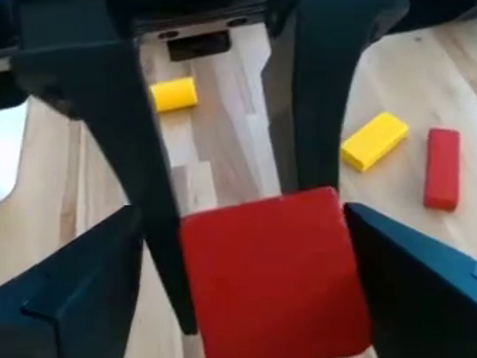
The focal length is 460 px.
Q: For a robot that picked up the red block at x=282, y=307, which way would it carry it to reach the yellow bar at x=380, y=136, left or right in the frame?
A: right
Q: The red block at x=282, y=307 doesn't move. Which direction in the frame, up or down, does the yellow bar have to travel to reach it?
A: down
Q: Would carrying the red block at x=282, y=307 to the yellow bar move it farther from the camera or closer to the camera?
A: farther
